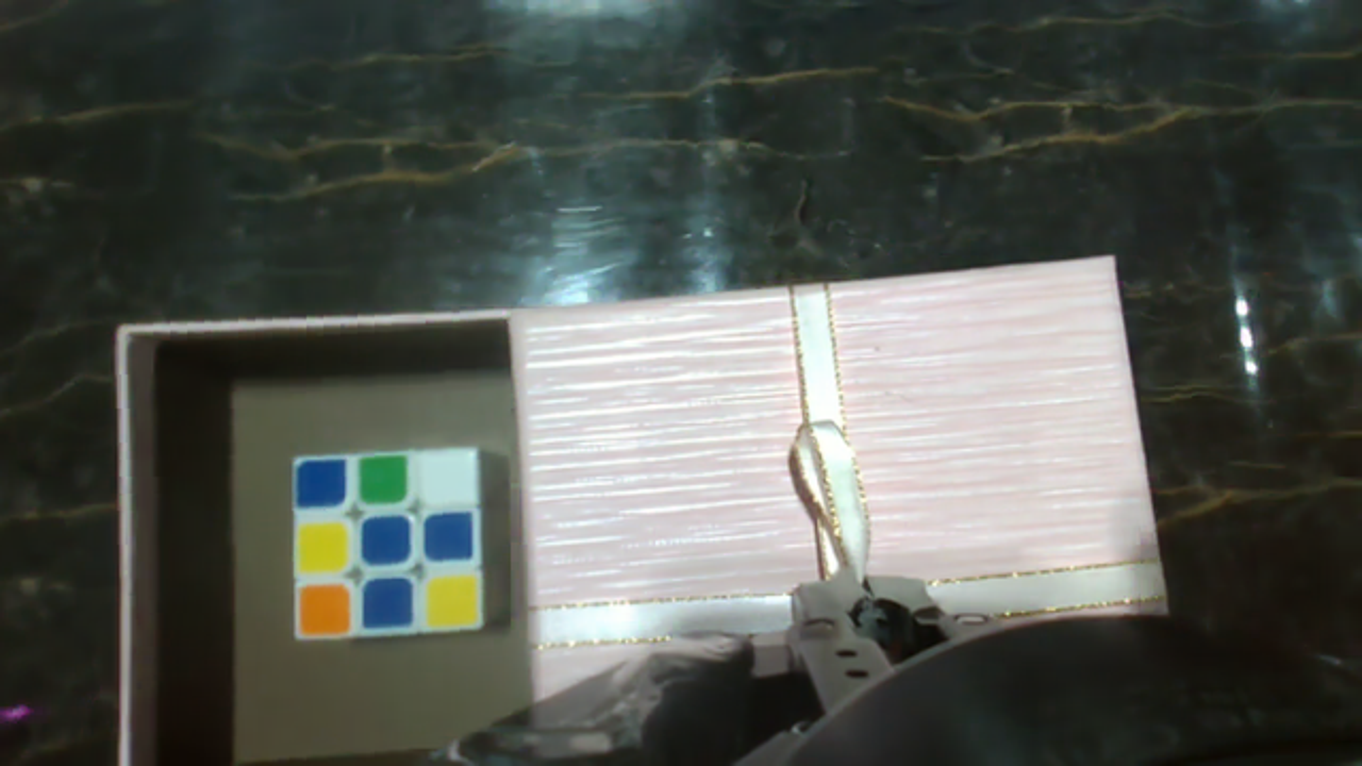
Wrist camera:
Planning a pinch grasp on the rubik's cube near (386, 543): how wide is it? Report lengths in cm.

About 6.3 centimetres, judging by the image.

